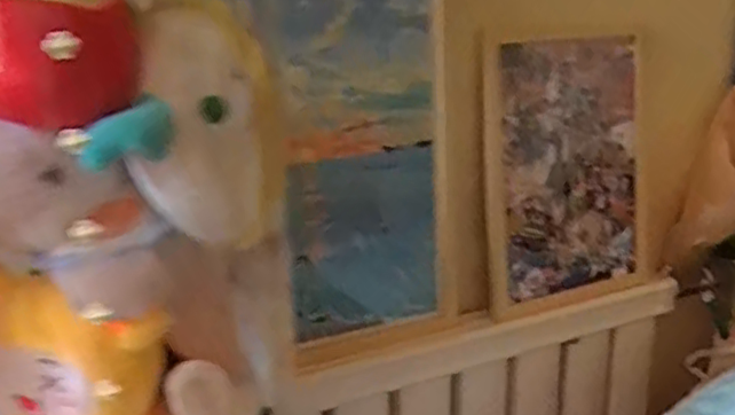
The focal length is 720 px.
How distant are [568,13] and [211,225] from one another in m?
0.73

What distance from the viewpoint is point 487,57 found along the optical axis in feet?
3.25

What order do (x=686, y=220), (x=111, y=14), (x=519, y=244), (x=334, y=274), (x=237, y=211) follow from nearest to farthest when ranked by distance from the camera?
(x=111, y=14) → (x=237, y=211) → (x=334, y=274) → (x=519, y=244) → (x=686, y=220)

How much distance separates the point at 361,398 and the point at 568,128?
48.9 cm

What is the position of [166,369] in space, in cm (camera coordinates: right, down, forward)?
(-14.8, 11.9, 52.7)

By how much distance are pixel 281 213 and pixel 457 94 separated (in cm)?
46.4

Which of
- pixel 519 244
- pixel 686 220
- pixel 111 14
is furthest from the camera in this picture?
pixel 686 220

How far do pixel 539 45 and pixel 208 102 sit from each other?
26.43 inches

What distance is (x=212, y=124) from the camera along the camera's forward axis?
492 mm

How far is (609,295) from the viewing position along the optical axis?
1.13 metres

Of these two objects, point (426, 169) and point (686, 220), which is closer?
point (426, 169)

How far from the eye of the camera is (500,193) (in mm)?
1015

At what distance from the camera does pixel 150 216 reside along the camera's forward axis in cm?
51.7

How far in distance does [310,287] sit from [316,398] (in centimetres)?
14.4

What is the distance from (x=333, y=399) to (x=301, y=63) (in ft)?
1.40

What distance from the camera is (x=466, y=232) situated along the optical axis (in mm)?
1010

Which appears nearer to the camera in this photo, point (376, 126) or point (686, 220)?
point (376, 126)

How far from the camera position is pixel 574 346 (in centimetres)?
112.0

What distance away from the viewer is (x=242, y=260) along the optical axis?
573mm

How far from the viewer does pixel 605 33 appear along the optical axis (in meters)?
1.09

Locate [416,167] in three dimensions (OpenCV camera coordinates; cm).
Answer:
(6.7, -5.4, 98.2)

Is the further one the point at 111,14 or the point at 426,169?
the point at 426,169

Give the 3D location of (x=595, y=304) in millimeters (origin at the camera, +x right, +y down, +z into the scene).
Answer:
(356, 151, 1119)
